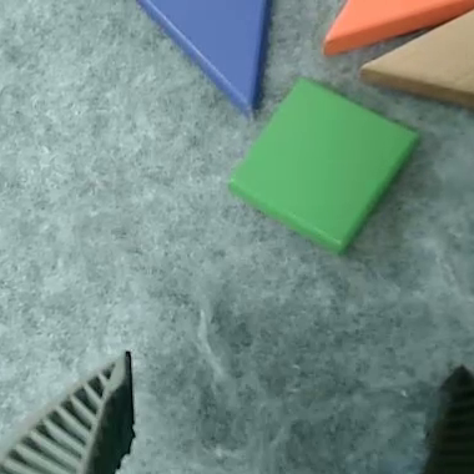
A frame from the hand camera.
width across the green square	3.4 cm
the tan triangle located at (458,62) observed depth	14.0 cm
